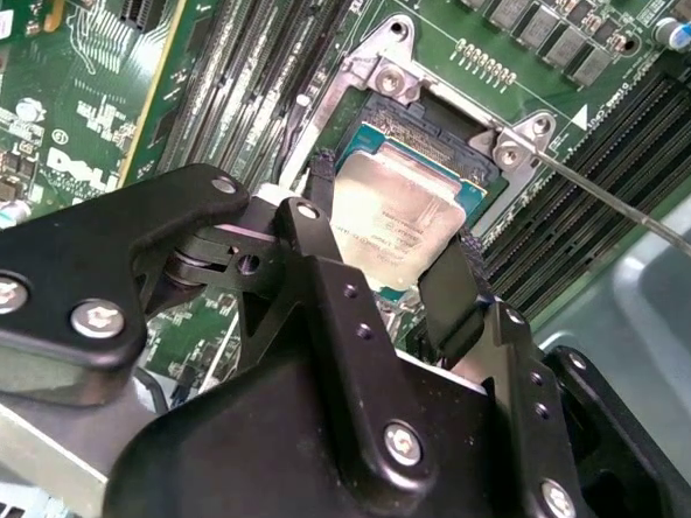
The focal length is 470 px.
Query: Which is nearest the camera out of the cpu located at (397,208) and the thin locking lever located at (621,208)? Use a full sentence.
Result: Comparing the cpu located at (397,208) with the thin locking lever located at (621,208), the nearer to the camera is the thin locking lever.
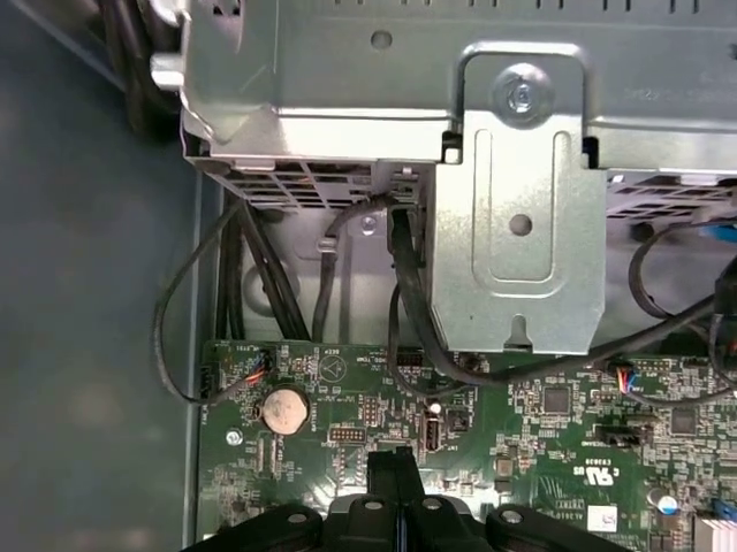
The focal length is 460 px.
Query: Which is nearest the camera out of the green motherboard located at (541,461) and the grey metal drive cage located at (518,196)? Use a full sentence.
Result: Comparing the green motherboard located at (541,461) with the grey metal drive cage located at (518,196), the nearer to the camera is the grey metal drive cage.
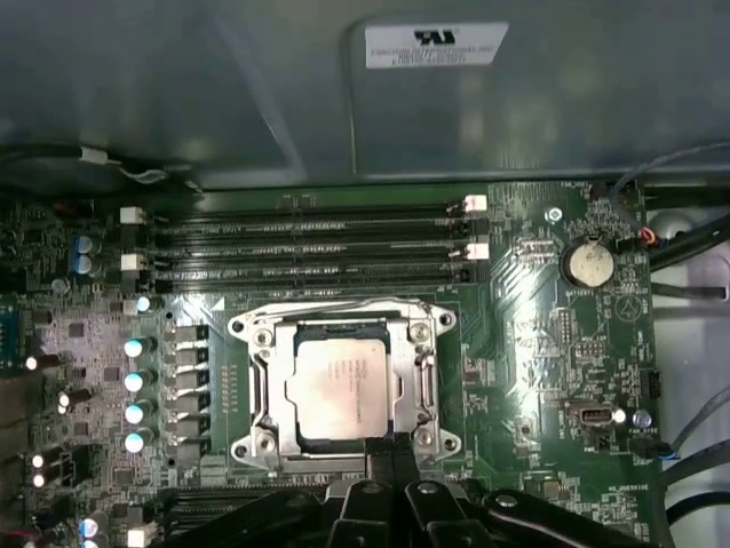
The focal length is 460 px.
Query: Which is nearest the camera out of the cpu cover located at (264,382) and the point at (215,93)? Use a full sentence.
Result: Comparing the cpu cover located at (264,382) with the point at (215,93), the nearer to the camera is the point at (215,93).
